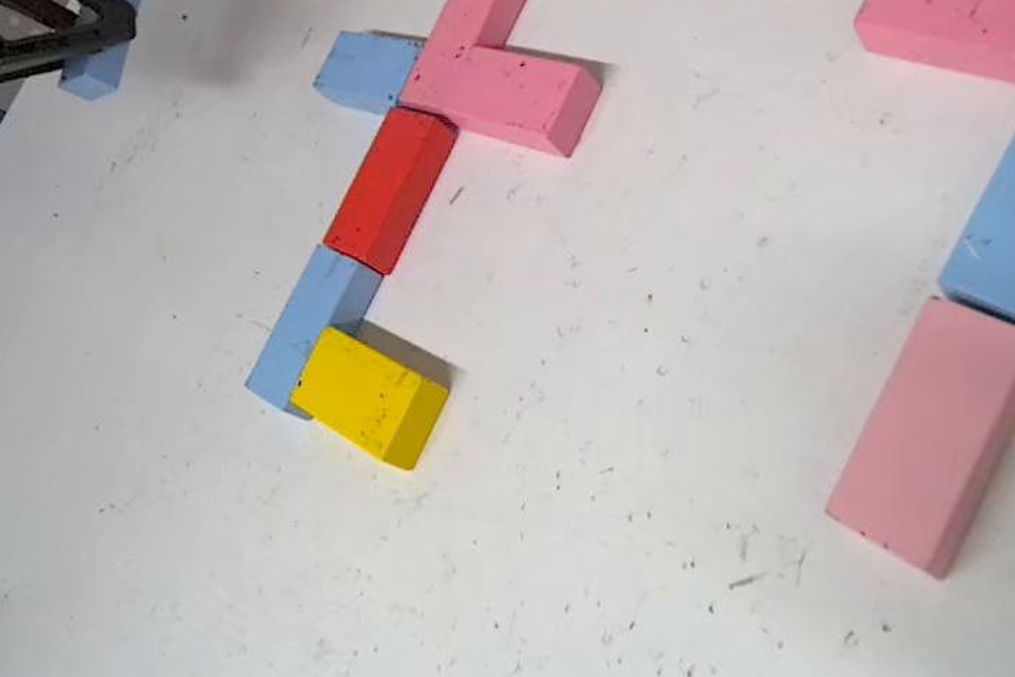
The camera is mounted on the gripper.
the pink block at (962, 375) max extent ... 2.3 in.
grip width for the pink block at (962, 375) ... 1.2 in.
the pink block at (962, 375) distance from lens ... 9.4 in.
